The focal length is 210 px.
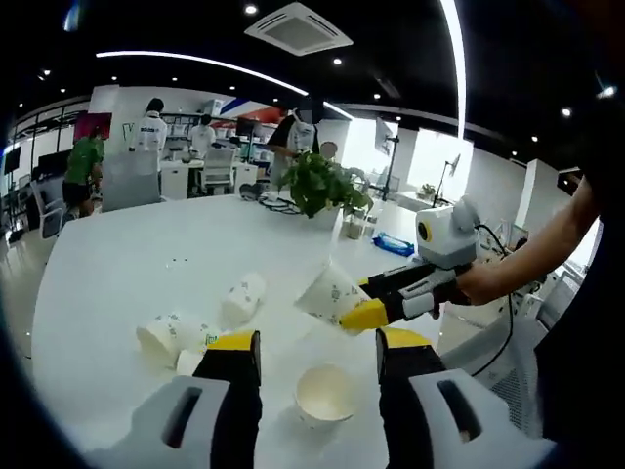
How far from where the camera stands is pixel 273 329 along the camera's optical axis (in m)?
0.339

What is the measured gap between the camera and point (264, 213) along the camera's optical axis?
0.936m

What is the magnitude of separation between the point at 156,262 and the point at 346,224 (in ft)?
2.351

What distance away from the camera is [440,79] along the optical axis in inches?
92.88

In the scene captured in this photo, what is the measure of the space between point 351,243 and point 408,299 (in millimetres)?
610

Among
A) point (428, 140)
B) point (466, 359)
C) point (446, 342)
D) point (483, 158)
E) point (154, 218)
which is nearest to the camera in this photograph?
point (466, 359)

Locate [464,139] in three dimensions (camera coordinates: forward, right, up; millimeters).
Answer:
(3977, 3863, 2471)

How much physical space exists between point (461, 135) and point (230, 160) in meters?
4.931

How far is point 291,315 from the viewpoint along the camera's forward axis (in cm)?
38.5

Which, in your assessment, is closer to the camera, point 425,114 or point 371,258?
point 371,258

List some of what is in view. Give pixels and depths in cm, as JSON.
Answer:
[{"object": "held cup", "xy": [330, 293], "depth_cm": 20.9}, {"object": "upright white paper cup", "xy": [325, 393], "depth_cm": 16.1}]

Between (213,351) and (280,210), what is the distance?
3.147 feet

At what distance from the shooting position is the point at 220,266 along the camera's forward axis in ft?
1.586

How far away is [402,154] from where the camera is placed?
520.9 centimetres

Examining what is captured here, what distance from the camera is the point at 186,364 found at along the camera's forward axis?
167 millimetres

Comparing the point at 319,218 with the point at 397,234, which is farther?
the point at 397,234

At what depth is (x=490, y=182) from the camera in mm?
3684

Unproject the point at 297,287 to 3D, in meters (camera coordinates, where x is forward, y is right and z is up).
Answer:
(0.473, -0.047, -0.128)
